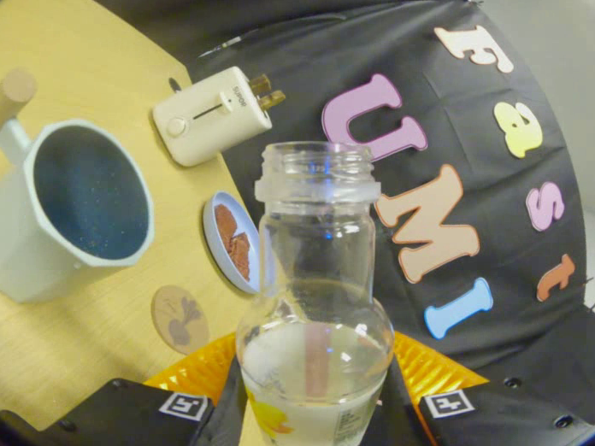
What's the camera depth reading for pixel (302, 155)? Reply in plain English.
I'd say 8.5 centimeters.
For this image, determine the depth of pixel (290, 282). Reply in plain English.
Close to 9.4 centimeters.
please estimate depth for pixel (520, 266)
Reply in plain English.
It's 84.9 centimeters away.
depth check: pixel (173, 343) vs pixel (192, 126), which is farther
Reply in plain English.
Pixel (192, 126).
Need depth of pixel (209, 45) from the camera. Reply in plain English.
The camera is 73.6 centimeters from pixel (209, 45).
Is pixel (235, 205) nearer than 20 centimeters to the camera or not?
Nope
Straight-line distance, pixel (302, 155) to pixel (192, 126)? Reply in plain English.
Roughly 37.1 centimeters.
